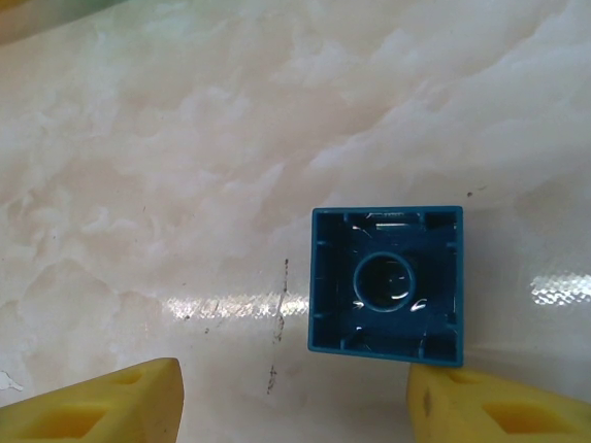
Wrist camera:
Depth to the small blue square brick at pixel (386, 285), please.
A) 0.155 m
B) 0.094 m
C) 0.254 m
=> B
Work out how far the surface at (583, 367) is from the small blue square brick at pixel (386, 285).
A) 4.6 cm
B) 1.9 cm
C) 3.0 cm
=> A
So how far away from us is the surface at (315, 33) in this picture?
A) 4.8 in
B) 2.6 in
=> A
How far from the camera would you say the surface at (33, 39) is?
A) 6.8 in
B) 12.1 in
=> A
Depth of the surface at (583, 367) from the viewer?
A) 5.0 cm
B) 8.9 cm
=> B
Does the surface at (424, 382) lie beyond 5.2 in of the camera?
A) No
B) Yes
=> A
